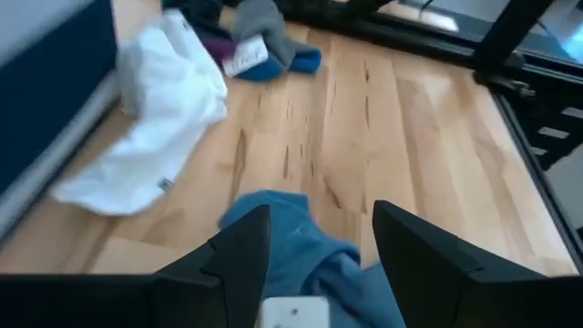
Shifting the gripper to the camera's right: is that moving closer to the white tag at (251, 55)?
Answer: no
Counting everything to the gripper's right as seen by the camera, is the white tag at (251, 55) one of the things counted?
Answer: no
